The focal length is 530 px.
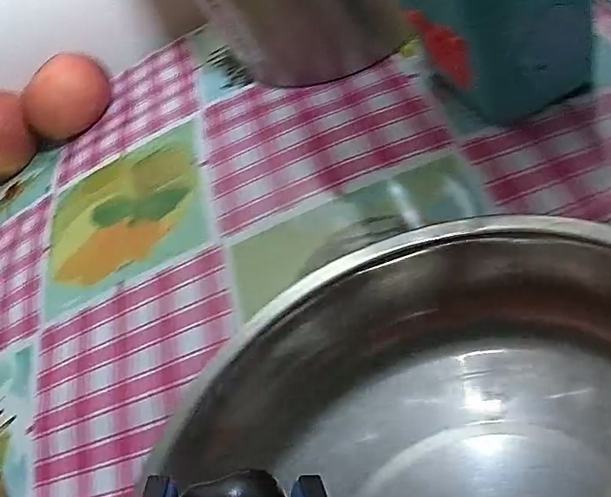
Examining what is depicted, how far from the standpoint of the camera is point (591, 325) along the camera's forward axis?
16.2 cm

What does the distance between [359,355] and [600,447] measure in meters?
0.09

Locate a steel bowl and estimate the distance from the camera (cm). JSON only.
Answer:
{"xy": [535, 245], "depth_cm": 16.5}

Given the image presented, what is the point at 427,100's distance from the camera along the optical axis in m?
0.27

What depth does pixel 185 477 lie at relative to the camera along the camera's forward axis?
0.544 feet

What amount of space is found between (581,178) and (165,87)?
0.966ft

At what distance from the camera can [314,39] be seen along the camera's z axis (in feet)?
0.94

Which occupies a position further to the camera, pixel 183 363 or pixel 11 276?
pixel 11 276

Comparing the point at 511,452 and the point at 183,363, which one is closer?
the point at 511,452

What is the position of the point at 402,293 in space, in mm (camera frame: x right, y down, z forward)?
(34, 15, 183)

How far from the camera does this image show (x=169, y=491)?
0.344 ft

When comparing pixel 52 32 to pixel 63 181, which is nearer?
pixel 63 181

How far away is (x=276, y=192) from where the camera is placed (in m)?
0.26

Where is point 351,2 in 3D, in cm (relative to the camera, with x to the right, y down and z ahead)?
(2.9, -13.9, 27.5)

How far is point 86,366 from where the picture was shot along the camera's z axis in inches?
9.79

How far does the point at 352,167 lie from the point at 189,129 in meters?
0.13

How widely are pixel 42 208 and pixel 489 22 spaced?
1.024 feet

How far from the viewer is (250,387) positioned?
0.18 meters
